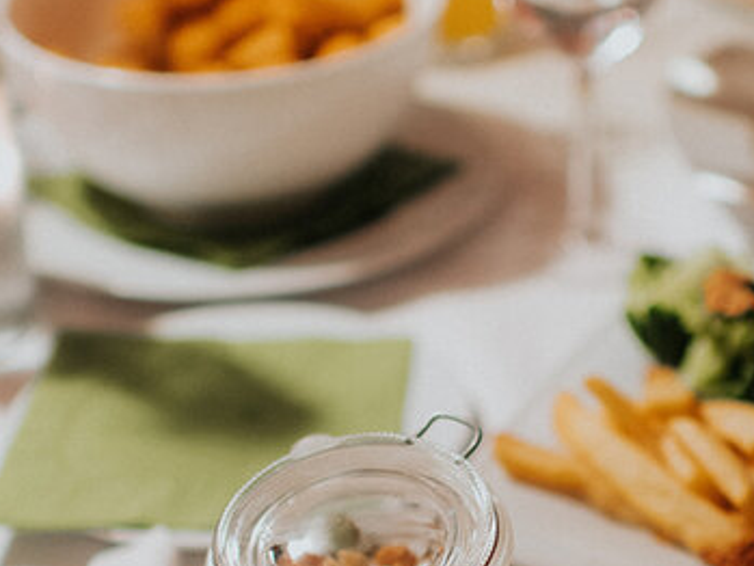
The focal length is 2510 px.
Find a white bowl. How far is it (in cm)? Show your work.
Pixel: (227, 106)
Edge pixels: (16, 89), (431, 50)
Size in the image = √((431 − 16)² + (89 − 50)²) = 417 px
Real size ≈ 17.9 cm
Depth = focal length × real size ÷ size in the image = 2510 × 17.9 ÷ 417 = 107.7 cm
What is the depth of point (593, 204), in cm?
113.8
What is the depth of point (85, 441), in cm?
95.5
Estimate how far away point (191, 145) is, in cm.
105.6
